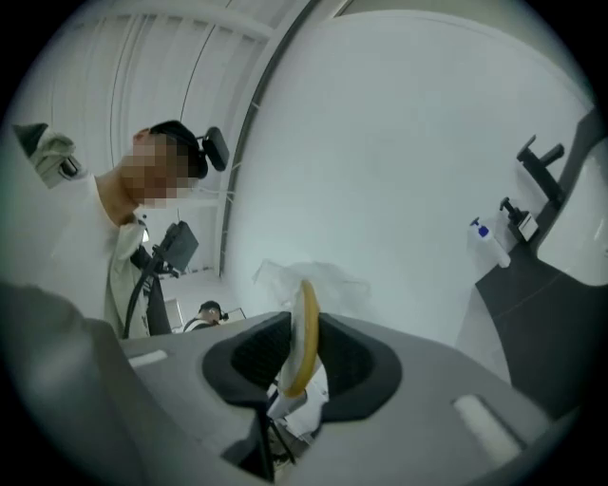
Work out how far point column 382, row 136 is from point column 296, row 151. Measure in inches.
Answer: Around 20.0 inches, point to point.
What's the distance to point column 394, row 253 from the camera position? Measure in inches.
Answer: Close to 19.5 inches.
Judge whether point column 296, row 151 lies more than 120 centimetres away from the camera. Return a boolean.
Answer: false
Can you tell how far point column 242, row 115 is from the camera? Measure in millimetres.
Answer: Approximately 1019 millimetres.
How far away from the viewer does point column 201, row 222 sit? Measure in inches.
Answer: Its depth is about 67.7 inches.
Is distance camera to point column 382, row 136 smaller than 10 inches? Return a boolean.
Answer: false
